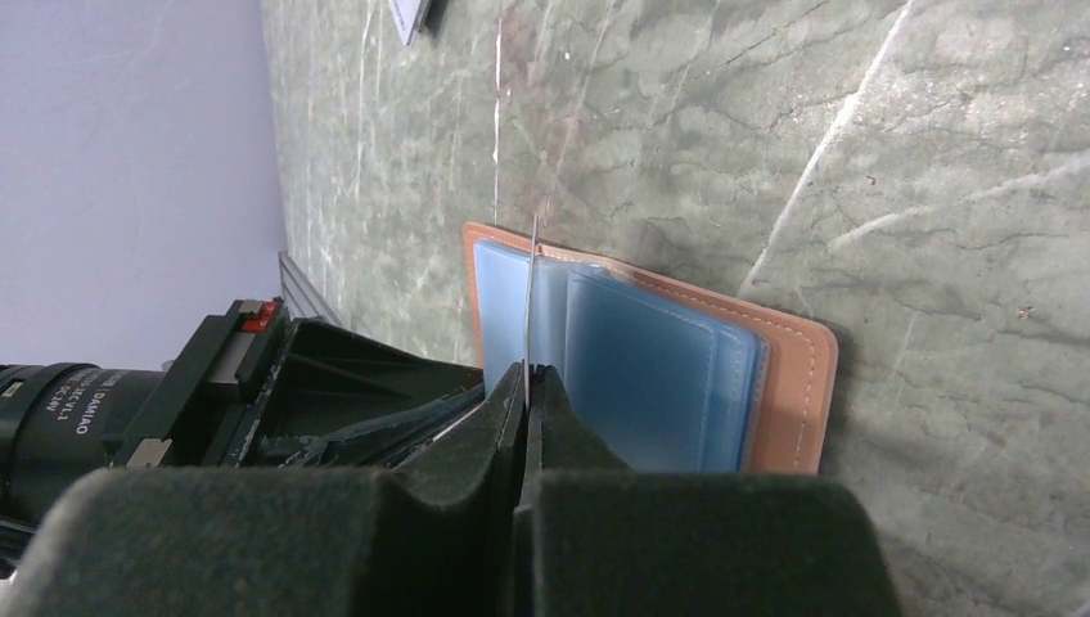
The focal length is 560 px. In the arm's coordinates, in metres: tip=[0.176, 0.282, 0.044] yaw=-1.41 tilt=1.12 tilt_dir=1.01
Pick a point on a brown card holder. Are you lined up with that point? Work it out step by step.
Brown card holder: at (800, 375)
Going straight down, the gripper lands at: (601, 361)
Gap right in the picture ≈ 0.058 m
Gap up in the picture ≈ 0.012 m (measured in the arm's xy plane; from this camera angle, the point appears below the landing spot)
Picture right, in the arm's axes = (cos(yaw), sin(yaw)) = (cos(-1.41), sin(-1.41)) = (0.160, -0.987)
Picture up, in the arm's axes = (-sin(yaw), cos(yaw)) = (0.987, 0.160)
Move = gap right × picture right + gap up × picture up = 0.058 × (0.160, -0.987) + 0.012 × (0.987, 0.160) = (0.021, -0.055) m
New position = tip + move = (0.176, 0.282) + (0.021, -0.055) = (0.197, 0.227) m
Length of the move = √(0.021² + (-0.055)²) = 0.059 m
Lined up (within 0.02 m)? 0.059 ≥ 0.02, so no
